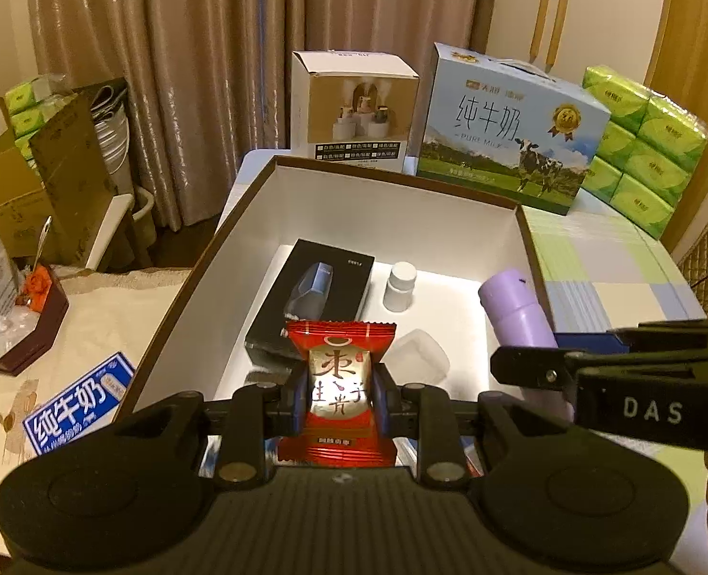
Figure out whether the shaver at x=314, y=299 or the cow at x=533, y=164 is nearer the camera. the shaver
What's the straight distance from pixel x=119, y=394 over to pixel x=194, y=83? (in centimeters) Roughly is fine. ~117 cm
From where the camera stands, is pixel x=262, y=25 or pixel x=148, y=201 closer? pixel x=262, y=25
